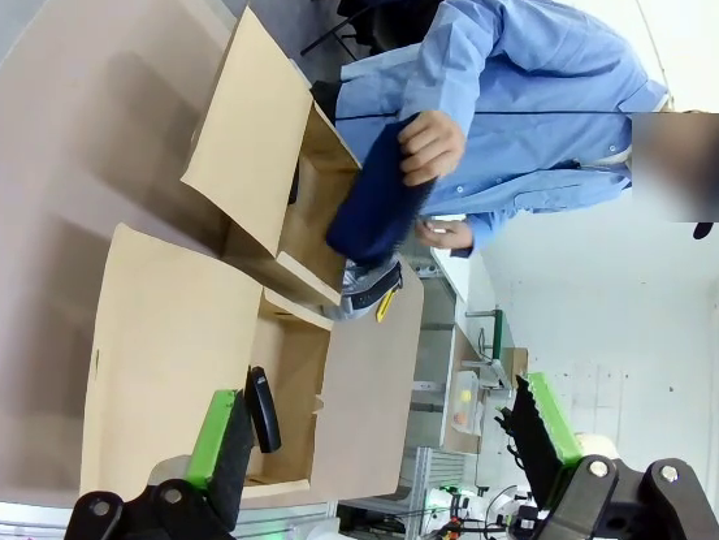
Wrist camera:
Query: What depth would a depth sensor at the camera report for the spot at (x=256, y=160)? Use a full sentence.
Result: The photo places the spot at (x=256, y=160) at a depth of 19.8in.
Query: What depth would a depth sensor at the camera report for the spot at (x=454, y=355)? Use a full sentence.
Result: The photo places the spot at (x=454, y=355) at a depth of 80.9in.
Query: What depth would a depth sensor at the camera report for the spot at (x=600, y=366)? Use a full sentence.
Result: The photo places the spot at (x=600, y=366) at a depth of 122.4in.
Query: What depth would a depth sensor at the camera report for the spot at (x=187, y=345)? Use a full sentence.
Result: The photo places the spot at (x=187, y=345) at a depth of 16.5in.
Query: What depth would a depth sensor at the camera report for the spot at (x=339, y=372)? Use a full sentence.
Result: The photo places the spot at (x=339, y=372) at a depth of 34.9in.
Query: What depth would a depth sensor at the camera report for the spot at (x=705, y=81)? Use a full sentence.
Result: The photo places the spot at (x=705, y=81) at a depth of 81.1in.
Query: Give me the range from the camera to the spot at (x=46, y=314). Use a full sentence.
Result: The spot at (x=46, y=314) lies at roughly 14.2in from the camera.
